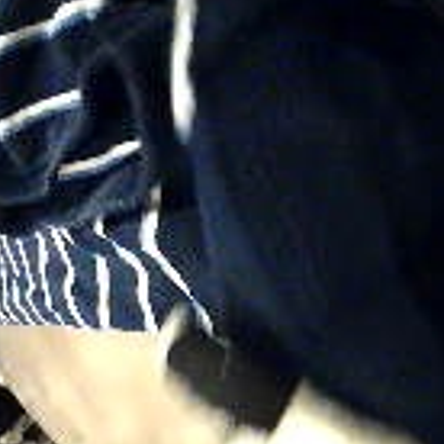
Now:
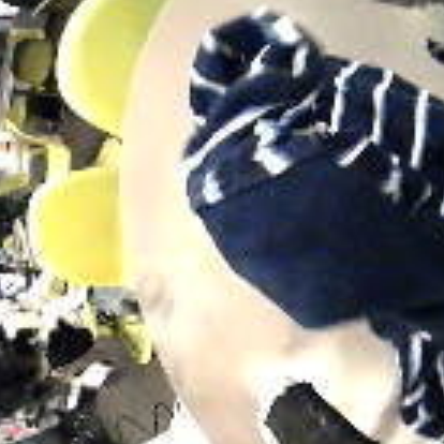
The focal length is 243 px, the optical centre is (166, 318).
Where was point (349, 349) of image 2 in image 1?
[52, 375]
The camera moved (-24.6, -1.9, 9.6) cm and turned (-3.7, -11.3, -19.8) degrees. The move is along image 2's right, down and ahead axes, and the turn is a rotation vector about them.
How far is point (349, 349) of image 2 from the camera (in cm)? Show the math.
In image 1: (52, 375)
Lens distortion: too large to triangulate
Depth ≈ 18.0 cm
